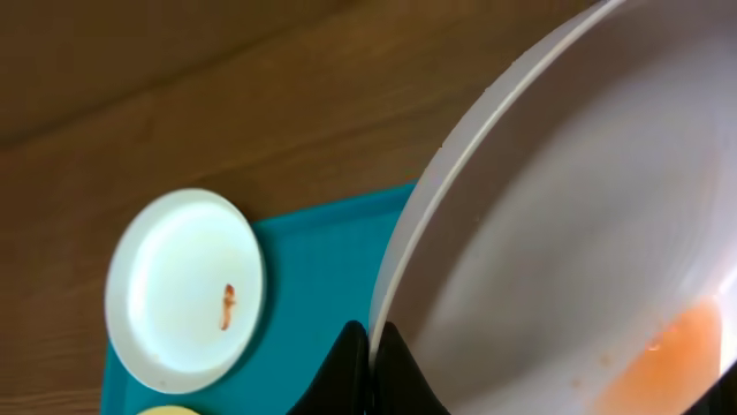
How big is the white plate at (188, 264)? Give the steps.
Real size ≈ 19.0 cm
Opposite edges: (150, 387), (218, 195)
Size in the image = √((218 - 150)² + (387 - 195)²) = 204 px
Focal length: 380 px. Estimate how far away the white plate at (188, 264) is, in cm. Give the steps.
Depth = focal length · real size / size in the image = 380 · 19.0 / 204 = 35.4 cm
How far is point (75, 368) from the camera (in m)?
0.412
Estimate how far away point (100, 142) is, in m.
0.516
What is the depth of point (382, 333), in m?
0.084
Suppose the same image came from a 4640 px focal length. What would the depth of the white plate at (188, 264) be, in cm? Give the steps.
Depth = focal length · real size / size in the image = 4640 · 19.0 / 204 = 432.2 cm
